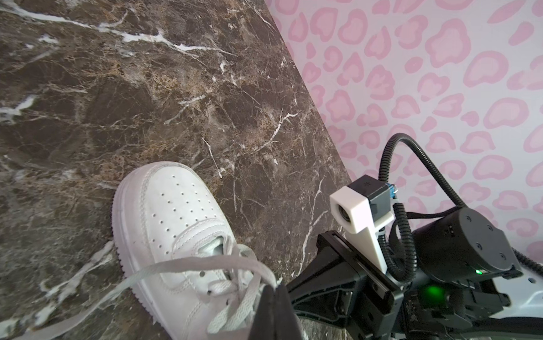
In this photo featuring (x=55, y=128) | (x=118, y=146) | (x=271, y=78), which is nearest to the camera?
(x=55, y=128)

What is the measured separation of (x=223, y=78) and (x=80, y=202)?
25.3 cm

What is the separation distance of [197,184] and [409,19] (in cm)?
59.8

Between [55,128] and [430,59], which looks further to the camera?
[430,59]

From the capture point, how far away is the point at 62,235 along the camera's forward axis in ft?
0.521

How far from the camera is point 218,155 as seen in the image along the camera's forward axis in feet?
0.960

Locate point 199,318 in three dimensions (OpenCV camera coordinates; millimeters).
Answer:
(-52, 100, 150)

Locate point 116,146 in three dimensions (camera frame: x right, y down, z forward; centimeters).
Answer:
(-14.9, -2.1, 20.4)

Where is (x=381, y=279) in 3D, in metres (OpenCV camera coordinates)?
(0.104, 0.097, 0.196)

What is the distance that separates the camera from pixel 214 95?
1.054 feet

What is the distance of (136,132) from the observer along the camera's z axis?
0.728 ft

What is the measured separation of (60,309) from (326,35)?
683 mm

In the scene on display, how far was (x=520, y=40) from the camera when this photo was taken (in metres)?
0.436

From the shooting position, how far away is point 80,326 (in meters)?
0.150

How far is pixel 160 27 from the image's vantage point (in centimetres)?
28.6

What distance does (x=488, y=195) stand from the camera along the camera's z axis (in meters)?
0.567

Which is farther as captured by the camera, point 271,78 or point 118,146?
point 271,78

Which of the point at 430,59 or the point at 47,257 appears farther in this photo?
the point at 430,59

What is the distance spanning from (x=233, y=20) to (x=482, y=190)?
2.435 feet

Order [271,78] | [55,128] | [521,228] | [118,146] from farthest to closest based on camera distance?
1. [521,228]
2. [271,78]
3. [118,146]
4. [55,128]

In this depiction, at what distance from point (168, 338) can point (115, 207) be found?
11.9 centimetres

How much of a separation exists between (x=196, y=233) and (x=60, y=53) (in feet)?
0.652

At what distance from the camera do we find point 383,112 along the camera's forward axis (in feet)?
1.960
